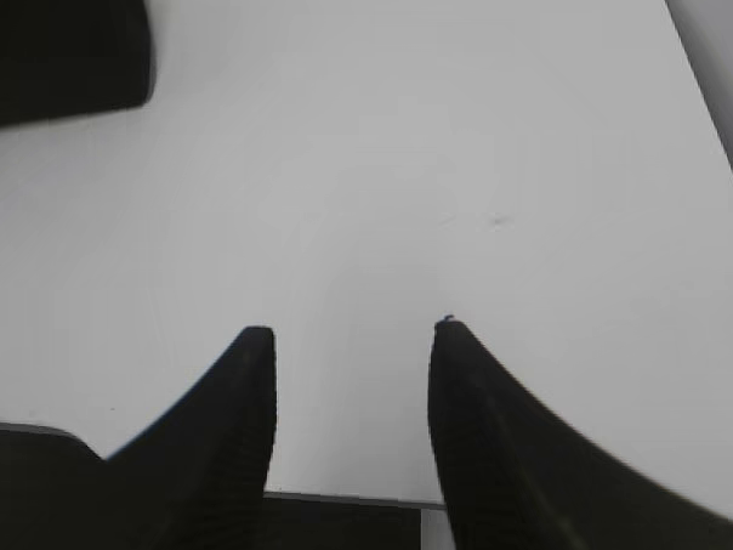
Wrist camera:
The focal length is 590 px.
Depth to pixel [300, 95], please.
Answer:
roughly 16.9 inches
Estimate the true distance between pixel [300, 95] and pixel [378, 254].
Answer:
roughly 5.7 inches
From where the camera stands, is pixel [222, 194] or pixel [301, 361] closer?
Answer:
pixel [301, 361]
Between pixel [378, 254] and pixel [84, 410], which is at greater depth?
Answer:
pixel [378, 254]
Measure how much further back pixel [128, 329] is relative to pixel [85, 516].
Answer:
roughly 10.8 inches
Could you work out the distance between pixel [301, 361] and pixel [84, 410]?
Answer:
roughly 4.5 inches
